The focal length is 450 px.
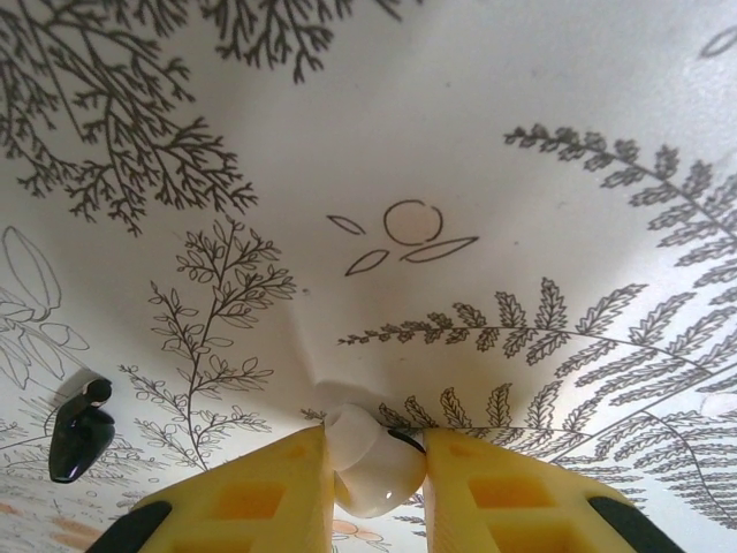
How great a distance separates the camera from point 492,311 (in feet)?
0.212

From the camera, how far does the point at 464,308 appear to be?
65mm

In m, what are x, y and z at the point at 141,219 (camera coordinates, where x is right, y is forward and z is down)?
(-0.033, 0.064, -0.008)

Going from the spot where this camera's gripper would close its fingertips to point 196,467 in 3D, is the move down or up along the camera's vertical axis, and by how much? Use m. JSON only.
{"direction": "down", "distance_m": 0.020}

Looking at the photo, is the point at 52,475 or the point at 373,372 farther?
the point at 52,475

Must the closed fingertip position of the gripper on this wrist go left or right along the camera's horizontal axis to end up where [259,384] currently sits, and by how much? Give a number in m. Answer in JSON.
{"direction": "left", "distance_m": 0.024}

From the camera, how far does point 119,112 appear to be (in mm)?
53

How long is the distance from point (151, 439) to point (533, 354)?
10.5 cm

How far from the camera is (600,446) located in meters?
0.084

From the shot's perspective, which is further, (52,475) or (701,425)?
(52,475)

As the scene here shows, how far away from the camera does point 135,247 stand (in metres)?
0.069

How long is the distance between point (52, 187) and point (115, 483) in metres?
0.133

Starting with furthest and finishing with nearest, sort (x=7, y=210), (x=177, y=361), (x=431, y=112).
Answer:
(x=177, y=361)
(x=7, y=210)
(x=431, y=112)

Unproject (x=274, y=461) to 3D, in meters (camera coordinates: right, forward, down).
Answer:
(-0.016, 0.076, 0.031)

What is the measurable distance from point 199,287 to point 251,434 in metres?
0.051

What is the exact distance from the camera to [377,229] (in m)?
0.058

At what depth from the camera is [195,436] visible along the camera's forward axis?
114mm

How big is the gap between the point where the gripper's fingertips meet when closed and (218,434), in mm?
44

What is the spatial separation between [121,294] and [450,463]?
63 millimetres

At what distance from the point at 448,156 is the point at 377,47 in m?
0.013

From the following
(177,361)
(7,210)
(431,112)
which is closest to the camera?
(431,112)

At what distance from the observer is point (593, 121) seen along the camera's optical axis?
4.4 cm

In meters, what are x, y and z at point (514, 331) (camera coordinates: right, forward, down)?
(0.021, 0.067, 0.008)

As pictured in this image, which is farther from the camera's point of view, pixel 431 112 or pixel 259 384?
pixel 259 384

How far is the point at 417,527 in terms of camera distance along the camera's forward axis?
0.133m

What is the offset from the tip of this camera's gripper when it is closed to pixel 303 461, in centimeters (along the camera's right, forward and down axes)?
(-1.3, -1.8, -0.4)
